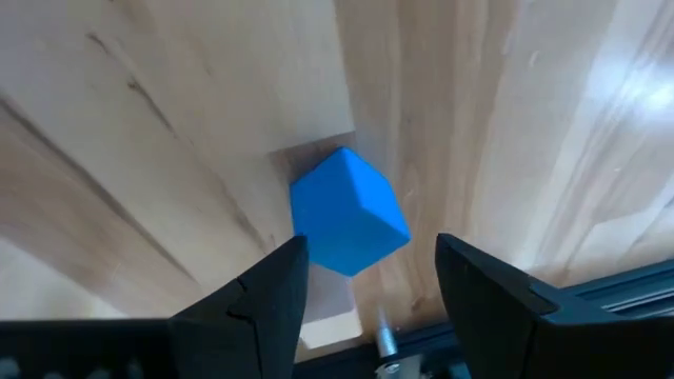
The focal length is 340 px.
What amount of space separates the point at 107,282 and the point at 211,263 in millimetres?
47

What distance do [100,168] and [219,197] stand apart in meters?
0.040

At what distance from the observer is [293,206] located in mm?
125

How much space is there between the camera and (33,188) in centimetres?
11.3

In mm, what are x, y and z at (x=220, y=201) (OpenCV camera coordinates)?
(-49, 5, 134)

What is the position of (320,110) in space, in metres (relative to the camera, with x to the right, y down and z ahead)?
(-0.008, -0.027, 0.114)

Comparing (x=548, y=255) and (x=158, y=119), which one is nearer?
(x=158, y=119)

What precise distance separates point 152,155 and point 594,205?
222 mm

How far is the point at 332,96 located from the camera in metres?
0.112

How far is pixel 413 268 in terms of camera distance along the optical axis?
0.202 m

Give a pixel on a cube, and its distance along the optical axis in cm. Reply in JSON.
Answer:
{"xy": [350, 212], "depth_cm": 10.4}

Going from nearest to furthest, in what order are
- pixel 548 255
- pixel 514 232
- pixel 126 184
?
1. pixel 126 184
2. pixel 514 232
3. pixel 548 255

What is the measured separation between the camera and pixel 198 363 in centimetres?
4.2

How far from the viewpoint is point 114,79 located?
0.094 meters

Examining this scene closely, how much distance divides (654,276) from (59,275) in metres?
0.389

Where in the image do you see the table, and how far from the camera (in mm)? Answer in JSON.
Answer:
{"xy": [158, 125], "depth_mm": 107}

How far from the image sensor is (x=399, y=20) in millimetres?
98

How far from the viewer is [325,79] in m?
0.107

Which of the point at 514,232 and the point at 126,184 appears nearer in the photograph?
the point at 126,184
